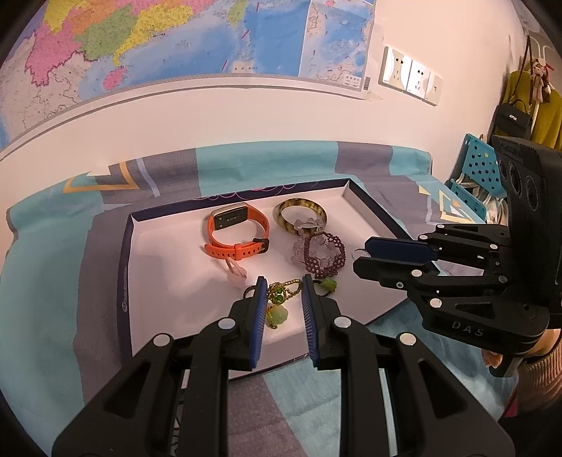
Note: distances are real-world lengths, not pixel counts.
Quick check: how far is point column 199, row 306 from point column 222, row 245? Roughly 0.061 m
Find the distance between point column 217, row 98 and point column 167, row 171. Roughly 0.128 m
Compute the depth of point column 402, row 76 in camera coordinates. Roughly 0.325 m
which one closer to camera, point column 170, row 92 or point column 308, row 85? Point column 170, row 92
